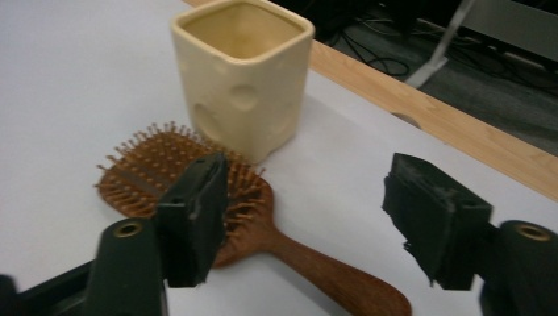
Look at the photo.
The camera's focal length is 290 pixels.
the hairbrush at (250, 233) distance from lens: 7.9 in.
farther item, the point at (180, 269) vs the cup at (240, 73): The cup at (240, 73).
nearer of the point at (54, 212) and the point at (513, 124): The point at (54, 212).
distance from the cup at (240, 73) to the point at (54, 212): 7.0 in.
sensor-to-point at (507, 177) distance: 10.7 in.
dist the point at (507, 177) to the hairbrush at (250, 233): 9.9 in.
